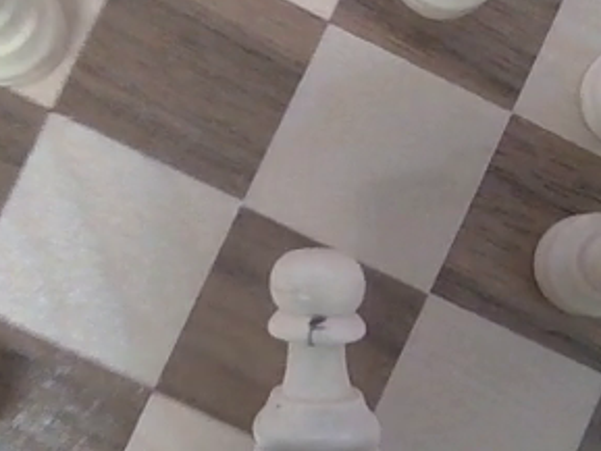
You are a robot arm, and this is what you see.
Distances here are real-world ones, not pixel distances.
(1) Judging from the image, how far is the spot at x=375, y=273 from the spot at x=527, y=327?
Solution: 1.0 in.
(2) Less than 8 in from the camera: is that where the spot at x=381, y=208 is? Answer yes or no.
Solution: Yes.
(3) Could you estimate how far the spot at x=456, y=368 is from the camera?
Solution: 4.7 in.
(4) At what distance from the camera does the spot at x=30, y=329 appear?
Solution: 4.6 in.
(5) Compute the depth of the spot at x=375, y=273 in camera coordinates.
Solution: 4.7 in.
(6) what depth is the spot at x=587, y=59 at
Solution: 4.9 in.
